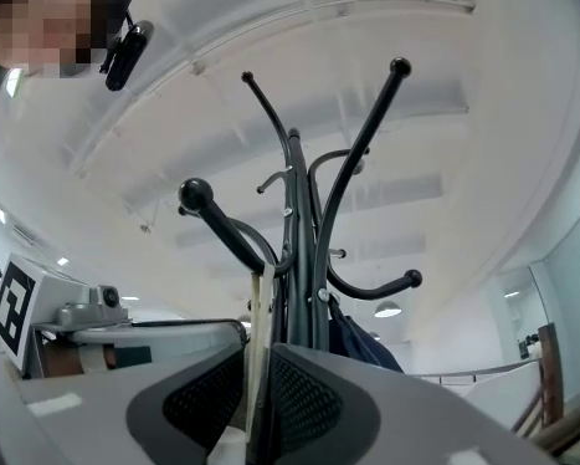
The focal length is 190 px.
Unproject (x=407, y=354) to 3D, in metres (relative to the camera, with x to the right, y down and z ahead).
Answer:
(3.719, 3.538, 4.667)

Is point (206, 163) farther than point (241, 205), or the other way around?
point (241, 205)

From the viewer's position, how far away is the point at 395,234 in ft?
11.36

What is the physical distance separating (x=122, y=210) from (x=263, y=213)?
2.79 metres

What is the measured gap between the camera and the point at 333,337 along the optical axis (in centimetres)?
14.8

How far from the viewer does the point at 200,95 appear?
1760mm

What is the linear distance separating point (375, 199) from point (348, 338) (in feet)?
10.39

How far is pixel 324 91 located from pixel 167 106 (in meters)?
1.80

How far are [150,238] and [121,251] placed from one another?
692 mm

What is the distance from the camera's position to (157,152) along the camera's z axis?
219.6 centimetres

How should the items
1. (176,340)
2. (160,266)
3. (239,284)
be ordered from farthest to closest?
(239,284)
(160,266)
(176,340)

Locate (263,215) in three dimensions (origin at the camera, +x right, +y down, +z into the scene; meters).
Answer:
(-0.453, -0.300, 3.291)

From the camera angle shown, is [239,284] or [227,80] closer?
[227,80]

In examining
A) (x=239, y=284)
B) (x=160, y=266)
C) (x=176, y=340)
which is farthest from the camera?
(x=239, y=284)

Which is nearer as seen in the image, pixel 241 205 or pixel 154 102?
pixel 154 102

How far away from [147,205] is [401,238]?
484.7 centimetres

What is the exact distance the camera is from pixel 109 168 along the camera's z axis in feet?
7.06

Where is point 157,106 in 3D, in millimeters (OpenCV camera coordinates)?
(-1513, -1583, 1726)

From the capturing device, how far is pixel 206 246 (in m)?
3.83

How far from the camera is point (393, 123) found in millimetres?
1981

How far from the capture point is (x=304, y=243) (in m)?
0.19

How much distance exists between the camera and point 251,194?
2931 mm

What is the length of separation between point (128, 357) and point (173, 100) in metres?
2.63
